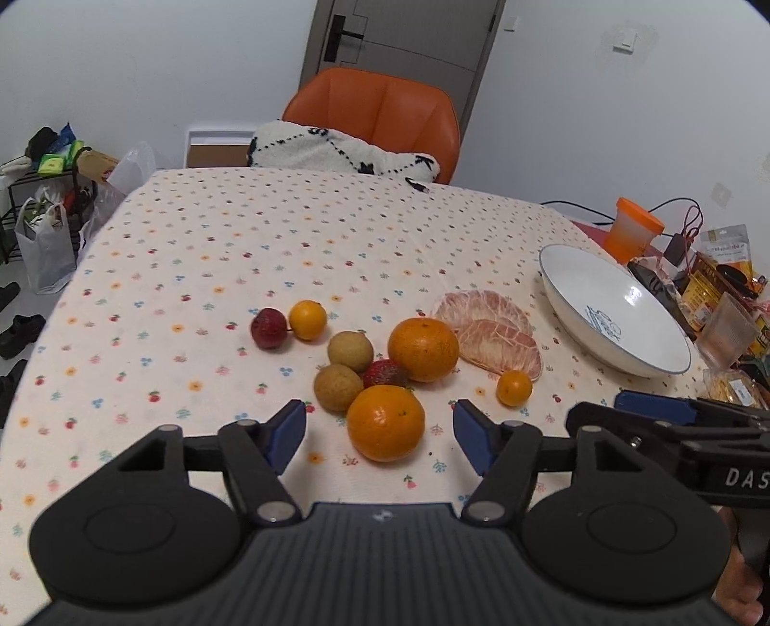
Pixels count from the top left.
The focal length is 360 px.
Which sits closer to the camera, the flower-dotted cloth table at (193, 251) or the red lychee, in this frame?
The red lychee

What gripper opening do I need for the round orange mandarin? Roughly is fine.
Approximately 4 centimeters

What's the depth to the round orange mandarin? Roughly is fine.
Approximately 16 centimeters

